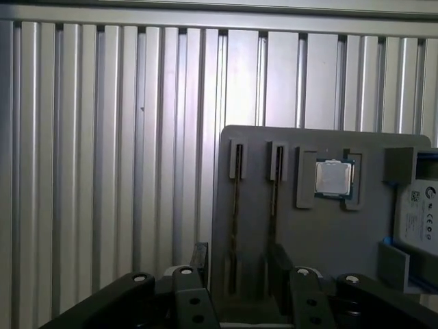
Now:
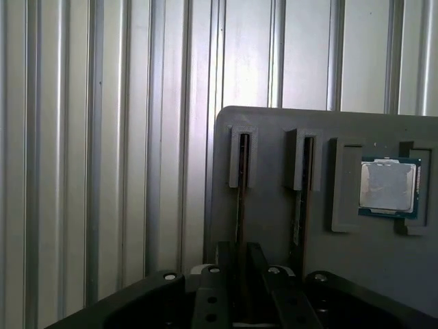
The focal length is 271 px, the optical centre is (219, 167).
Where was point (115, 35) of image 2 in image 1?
[152, 77]
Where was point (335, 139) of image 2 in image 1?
[299, 147]
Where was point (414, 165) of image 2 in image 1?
[350, 164]
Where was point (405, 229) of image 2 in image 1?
[345, 206]
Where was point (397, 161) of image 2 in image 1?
[339, 161]
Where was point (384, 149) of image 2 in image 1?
[332, 154]
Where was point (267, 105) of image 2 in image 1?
[255, 124]
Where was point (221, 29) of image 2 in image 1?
[224, 73]
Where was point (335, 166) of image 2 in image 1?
[298, 165]
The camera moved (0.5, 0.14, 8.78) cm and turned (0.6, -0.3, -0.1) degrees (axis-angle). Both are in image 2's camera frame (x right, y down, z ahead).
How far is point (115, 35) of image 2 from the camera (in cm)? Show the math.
Same point in image 1: (152, 77)
Lens distortion: small
With the camera's turn undone = (152, 77) rotated by (-0.6, 0.3, 0.1) degrees = (154, 80)
Shift in y = 80 - 35 = 45 px
Pixels from centre = 80 - 167 = -87 px
Depth = (focal length * move down - pixels from centre * move ahead) / shift = (271 * 0.14 - (-87) * 8.78) / 45 = (37.94 - (-763.86)) / 45 = 801.8 / 45 = 17.8 cm
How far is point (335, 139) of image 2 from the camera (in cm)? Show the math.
Same point in image 1: (299, 147)
Lens distortion: small
With the camera's turn undone = (299, 147) rotated by (-0.6, 0.3, 0.1) degrees = (301, 150)
Shift in x = 301 - 335 = -34 px
Pixels from centre = 301 - 219 = 82 px
Depth = (focal length * move right - pixels from centre * move ahead) / shift = (271 * 0.5 - 82 * 8.78) / (-34) = (135.5 - 719.96) / (-34) = -584.46 / (-34) = 17.2 cm
